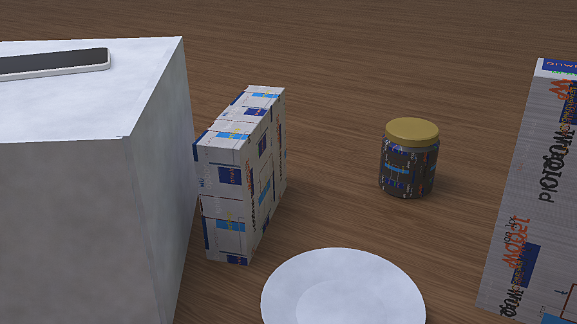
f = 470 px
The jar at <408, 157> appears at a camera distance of 67 cm.
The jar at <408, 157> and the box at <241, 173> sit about 27 cm from each other.
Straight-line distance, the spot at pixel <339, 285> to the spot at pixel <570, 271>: 24 cm.
